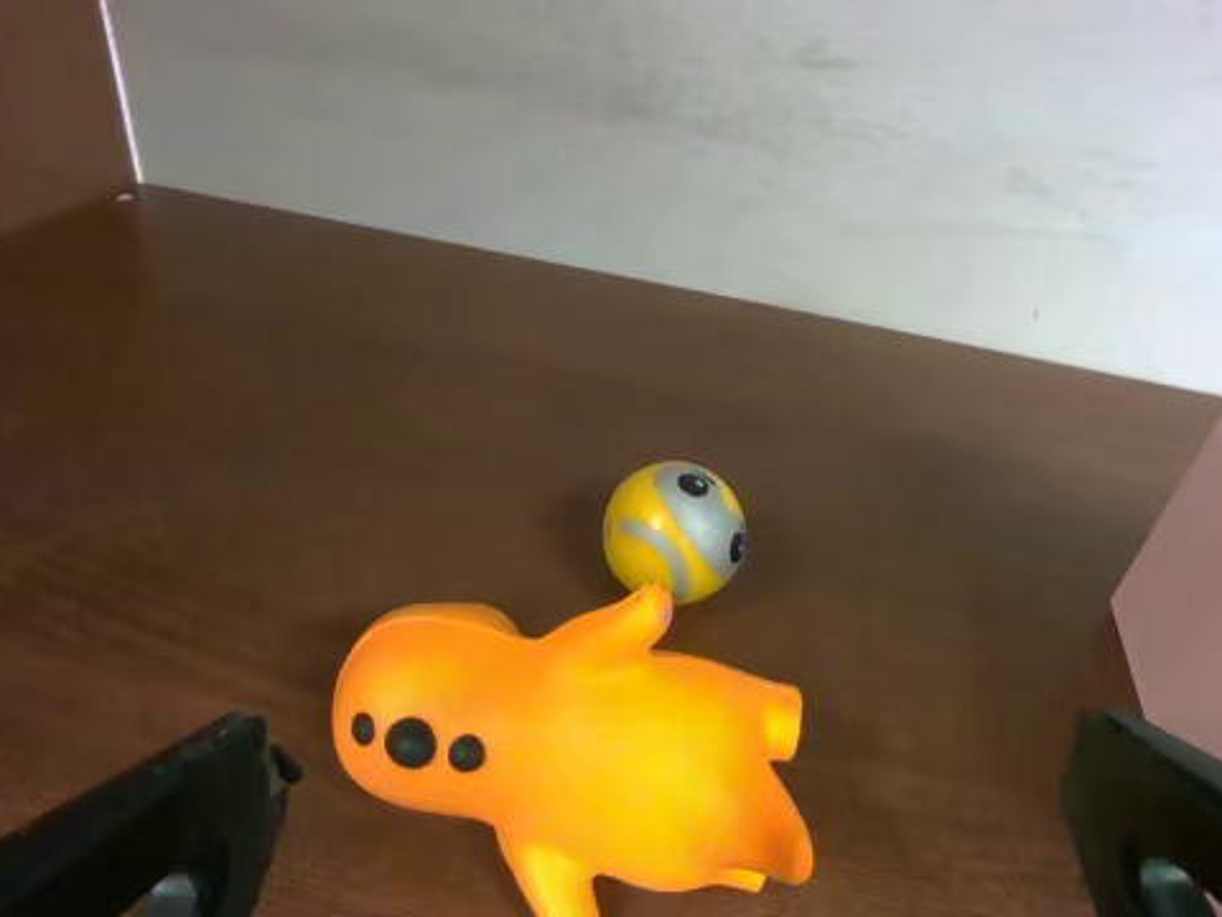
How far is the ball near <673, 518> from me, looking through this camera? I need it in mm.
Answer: 307 mm
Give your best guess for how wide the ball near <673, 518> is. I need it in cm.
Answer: 5.4 cm
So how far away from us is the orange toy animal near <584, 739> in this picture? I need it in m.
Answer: 0.215 m
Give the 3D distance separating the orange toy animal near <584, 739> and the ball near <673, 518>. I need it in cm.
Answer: 10.8 cm
